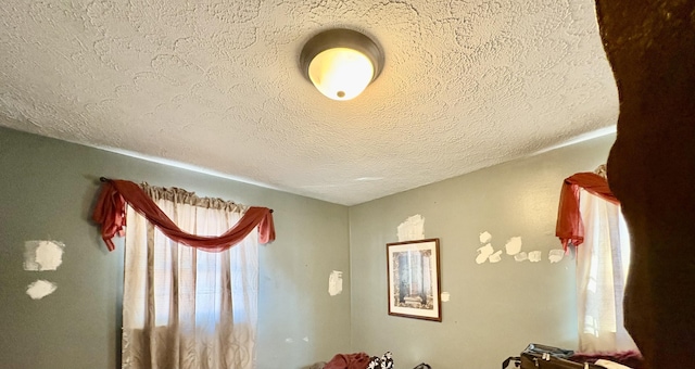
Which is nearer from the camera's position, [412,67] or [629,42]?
[629,42]

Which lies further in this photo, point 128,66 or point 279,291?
point 279,291

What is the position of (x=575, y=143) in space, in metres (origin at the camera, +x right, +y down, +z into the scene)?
(1.41, -0.25, 2.55)

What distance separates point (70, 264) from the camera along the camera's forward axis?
93.7 inches

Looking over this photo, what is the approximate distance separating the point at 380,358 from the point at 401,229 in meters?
1.10

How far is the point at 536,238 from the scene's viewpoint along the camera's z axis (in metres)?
2.68

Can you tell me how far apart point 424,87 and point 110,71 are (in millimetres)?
1300

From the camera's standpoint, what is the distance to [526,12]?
1.31 meters

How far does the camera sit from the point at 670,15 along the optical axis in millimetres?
345

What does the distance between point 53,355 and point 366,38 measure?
2.38m

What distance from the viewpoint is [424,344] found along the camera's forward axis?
11.0ft

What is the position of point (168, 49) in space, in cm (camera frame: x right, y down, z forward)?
(-65, -49, 149)

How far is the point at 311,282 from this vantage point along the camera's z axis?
3781mm

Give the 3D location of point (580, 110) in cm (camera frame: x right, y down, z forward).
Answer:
(118, -38, 208)

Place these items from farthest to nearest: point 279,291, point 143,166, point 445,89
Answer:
point 279,291
point 143,166
point 445,89

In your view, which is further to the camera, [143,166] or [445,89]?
[143,166]

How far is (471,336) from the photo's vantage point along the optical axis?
2.99 m

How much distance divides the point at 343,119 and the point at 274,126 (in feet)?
1.26

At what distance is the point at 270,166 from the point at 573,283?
2.10 meters

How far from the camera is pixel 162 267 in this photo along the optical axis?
269 centimetres

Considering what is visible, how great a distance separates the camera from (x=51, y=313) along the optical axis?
89.9 inches

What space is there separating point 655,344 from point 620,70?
26cm

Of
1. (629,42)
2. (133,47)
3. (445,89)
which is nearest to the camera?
(629,42)
